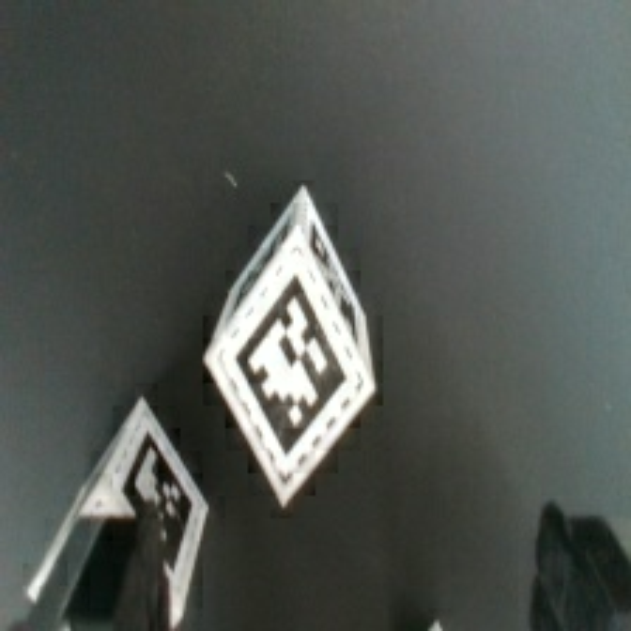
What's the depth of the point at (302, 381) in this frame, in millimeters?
112 mm
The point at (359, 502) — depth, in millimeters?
152 mm
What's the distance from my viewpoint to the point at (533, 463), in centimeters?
14.9 cm
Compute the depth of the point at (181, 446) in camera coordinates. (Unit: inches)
5.8 in
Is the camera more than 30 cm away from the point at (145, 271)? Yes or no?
No
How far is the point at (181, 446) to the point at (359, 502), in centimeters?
6.1 cm
